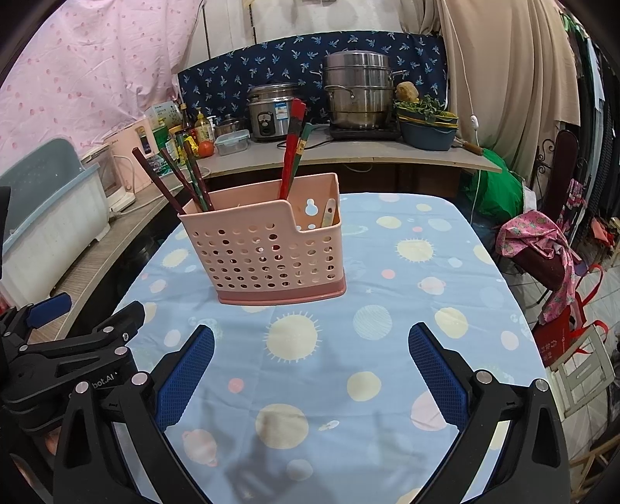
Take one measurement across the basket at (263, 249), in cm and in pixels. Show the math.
Physical span ≈ 16.0 cm
Opposite edges: (256, 183), (273, 304)
Span in the image = √((273 - 256)² + (304 - 183)²) = 122 px
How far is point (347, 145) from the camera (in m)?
0.790
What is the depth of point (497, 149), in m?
0.938
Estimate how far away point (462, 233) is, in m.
0.390
